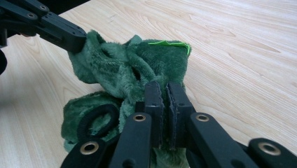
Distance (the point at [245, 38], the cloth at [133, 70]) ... 24.1 centimeters
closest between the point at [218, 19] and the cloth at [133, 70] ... the cloth at [133, 70]
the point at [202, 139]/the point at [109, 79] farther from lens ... the point at [109, 79]
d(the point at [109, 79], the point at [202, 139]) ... 11.0 centimeters
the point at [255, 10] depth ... 31.8 centimeters
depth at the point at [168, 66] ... 11.8 centimeters
